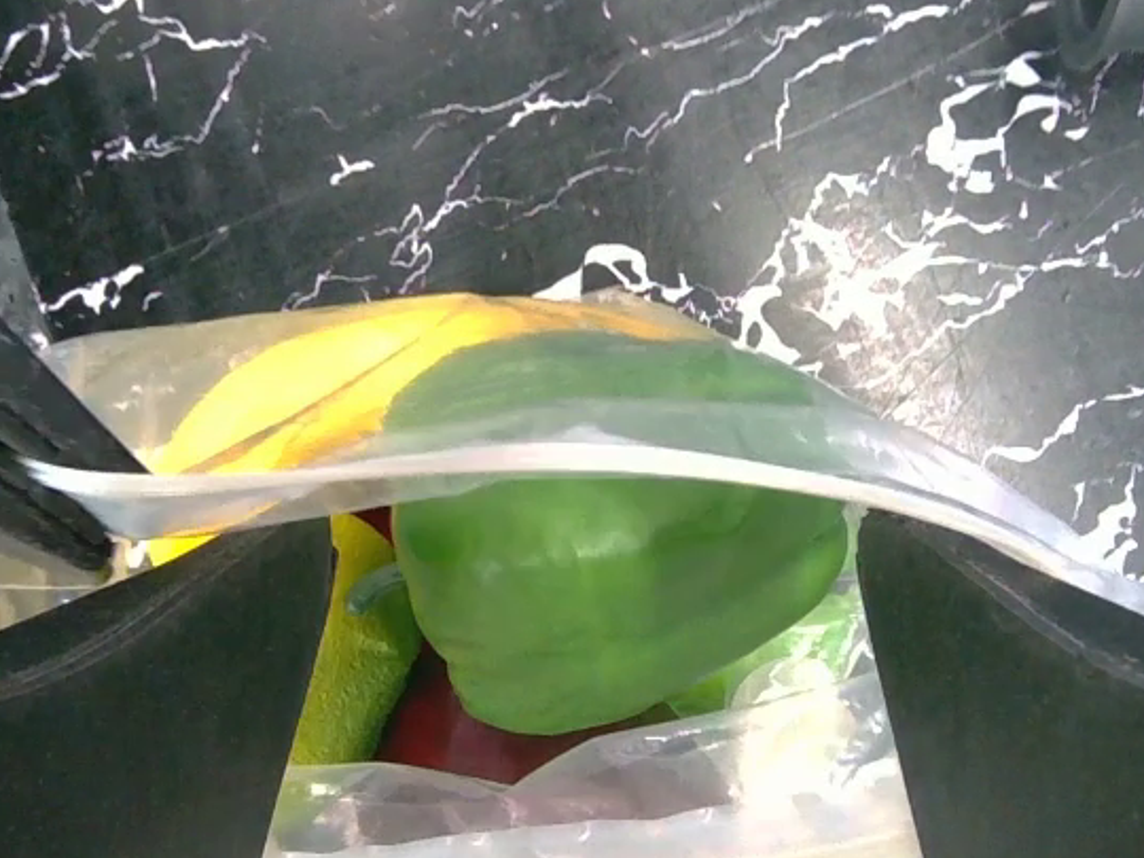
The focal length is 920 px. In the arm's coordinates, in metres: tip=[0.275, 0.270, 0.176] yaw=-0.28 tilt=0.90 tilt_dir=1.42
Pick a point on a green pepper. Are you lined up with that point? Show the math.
Green pepper: pixel (600, 585)
Where the gripper would land if lowered straight down: (593, 506)
Gap right in the image ≈ 0.001 m
Gap up in the image ≈ -0.013 m
Image right, in the arm's axes = (cos(yaw), sin(yaw)) = (cos(-0.28), sin(-0.28)) = (0.961, -0.276)
Image up, in the arm's axes = (-sin(yaw), cos(yaw)) = (0.276, 0.961)
Move = gap right * image right + gap up * image up = 0.001 * (0.961, -0.276) + (-0.013) * (0.276, 0.961) = (-0.003, -0.013) m
New position = tip + move = (0.275, 0.270) + (-0.003, -0.013) = (0.272, 0.257) m
Length of the move = sqrt((-0.003)^2 + (-0.013)^2) = 0.013 m
Lined up (within 0.02 m)? 0.013 < 0.02, so yes
